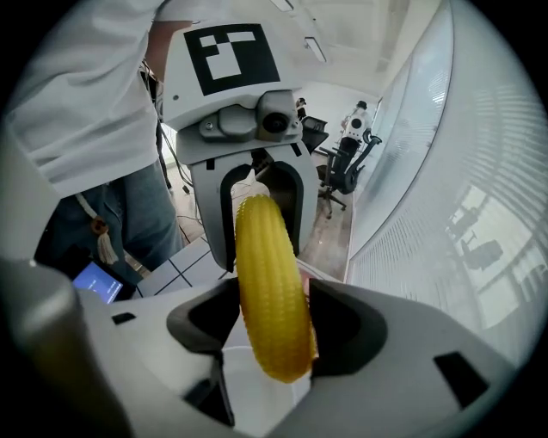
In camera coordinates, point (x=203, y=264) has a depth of 18.2 centimetres.
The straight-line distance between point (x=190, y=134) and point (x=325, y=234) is 136.7 centimetres.
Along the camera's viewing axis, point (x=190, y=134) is 7.5 centimetres out.
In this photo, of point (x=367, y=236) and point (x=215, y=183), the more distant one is point (x=367, y=236).
